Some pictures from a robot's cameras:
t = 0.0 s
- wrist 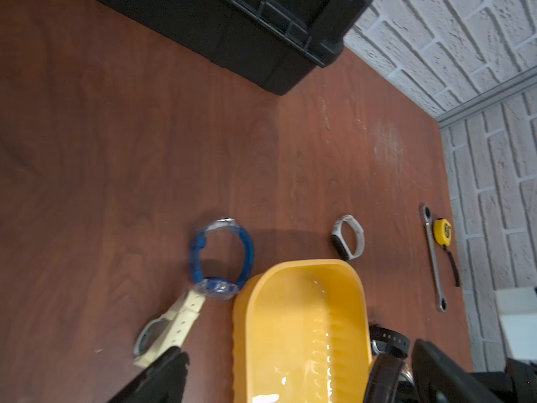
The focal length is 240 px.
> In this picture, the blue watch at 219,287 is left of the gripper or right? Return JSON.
{"result": "left"}
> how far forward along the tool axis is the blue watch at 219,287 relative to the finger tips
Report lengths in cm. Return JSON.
{"result_cm": 11.5}
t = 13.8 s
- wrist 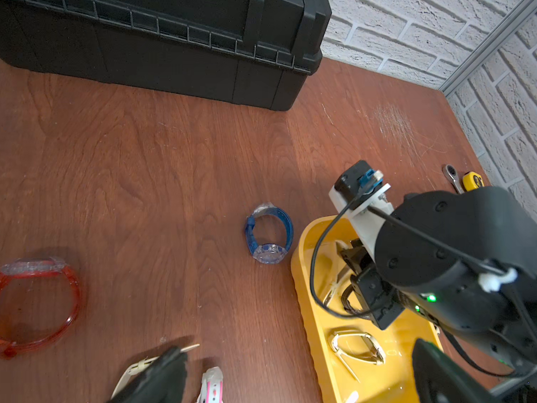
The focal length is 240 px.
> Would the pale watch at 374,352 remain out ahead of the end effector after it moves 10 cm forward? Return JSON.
{"result": true}
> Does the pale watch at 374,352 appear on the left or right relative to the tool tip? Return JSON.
{"result": "right"}
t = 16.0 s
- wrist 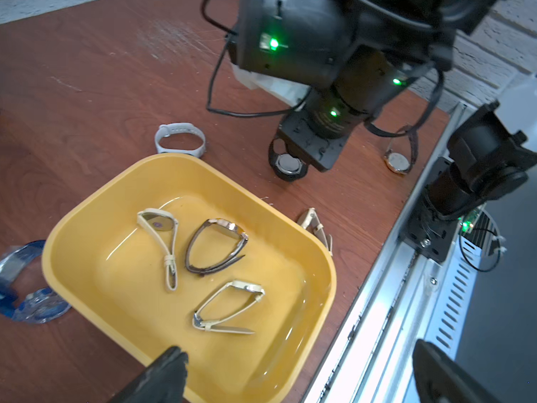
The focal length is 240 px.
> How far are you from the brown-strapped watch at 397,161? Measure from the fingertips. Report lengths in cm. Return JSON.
{"result_cm": 37.8}
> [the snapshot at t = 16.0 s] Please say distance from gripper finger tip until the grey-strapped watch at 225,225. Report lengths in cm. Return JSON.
{"result_cm": 20.7}
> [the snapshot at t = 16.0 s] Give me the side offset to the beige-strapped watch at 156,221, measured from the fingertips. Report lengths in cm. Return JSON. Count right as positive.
{"right_cm": -17.1}
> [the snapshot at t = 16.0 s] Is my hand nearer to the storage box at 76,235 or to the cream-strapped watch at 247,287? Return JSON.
{"result": "cream-strapped watch"}
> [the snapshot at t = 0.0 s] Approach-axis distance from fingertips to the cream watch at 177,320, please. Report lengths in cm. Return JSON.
{"result_cm": 7.9}
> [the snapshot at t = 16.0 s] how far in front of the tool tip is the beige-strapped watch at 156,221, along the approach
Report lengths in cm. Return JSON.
{"result_cm": 18.4}
